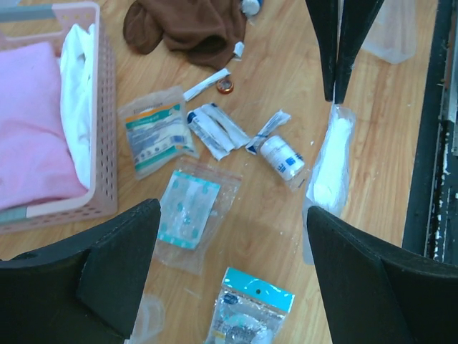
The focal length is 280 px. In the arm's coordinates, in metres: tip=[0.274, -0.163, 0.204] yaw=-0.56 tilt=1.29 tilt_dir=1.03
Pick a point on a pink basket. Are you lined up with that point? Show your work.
Pink basket: pixel (99, 202)
Spot straight below the gripper: (239, 258)
Error right in the picture: about -0.148 m
Error up in the picture: about 0.045 m
Picture right, in the arm's axes = (cos(yaw), sin(yaw)) = (cos(-0.56), sin(-0.56)) = (0.847, -0.531)
Picture up, in the arm's axes = (-sin(yaw), cos(yaw)) = (0.531, 0.847)
Move = error right * picture right + error up * picture up = -0.148 * (0.847, -0.531) + 0.045 * (0.531, 0.847) = (-0.101, 0.117) m
New position = tip + move = (0.274, -0.163) + (-0.101, 0.117) = (0.173, -0.046) m
Distance to move = sqrt((-0.101)^2 + 0.117^2) = 0.155 m
Lined up (within 0.02 m)? 0.155 >= 0.02, so no
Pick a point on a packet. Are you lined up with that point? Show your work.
Packet: pixel (158, 132)
Spot straight below the gripper: (239, 258)
Error right in the picture: about -0.107 m
Error up in the picture: about 0.150 m
Picture right, in the arm's axes = (cos(yaw), sin(yaw)) = (cos(-0.56), sin(-0.56)) = (0.847, -0.531)
Picture up, in the arm's axes = (-sin(yaw), cos(yaw)) = (0.531, 0.847)
Move = error right * picture right + error up * picture up = -0.107 * (0.847, -0.531) + 0.150 * (0.531, 0.847) = (-0.011, 0.184) m
New position = tip + move = (0.274, -0.163) + (-0.011, 0.184) = (0.263, 0.021) m
Distance to move = sqrt((-0.011)^2 + 0.184^2) = 0.184 m
Lined up (within 0.02 m)? 0.184 >= 0.02, so no
